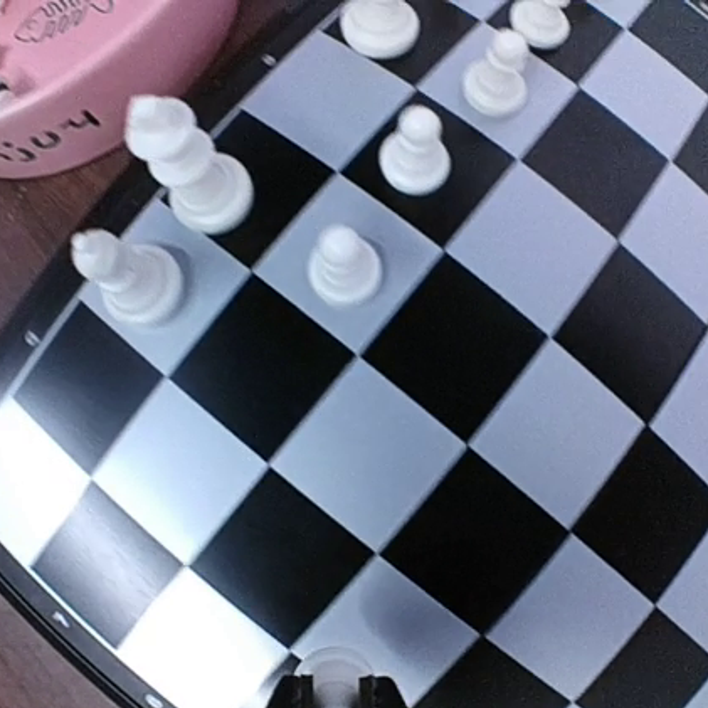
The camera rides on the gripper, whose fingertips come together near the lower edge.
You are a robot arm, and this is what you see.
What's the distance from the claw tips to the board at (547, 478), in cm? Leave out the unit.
6.8
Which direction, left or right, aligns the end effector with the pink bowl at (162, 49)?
left
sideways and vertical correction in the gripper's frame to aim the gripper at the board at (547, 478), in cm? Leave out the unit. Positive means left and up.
-4.8, +2.1
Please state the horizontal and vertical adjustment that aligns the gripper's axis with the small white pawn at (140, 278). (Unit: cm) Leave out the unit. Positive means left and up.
+4.3, +6.3
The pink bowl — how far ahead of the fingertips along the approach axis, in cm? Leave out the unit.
8.6
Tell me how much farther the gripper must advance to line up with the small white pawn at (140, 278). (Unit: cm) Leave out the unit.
5.7
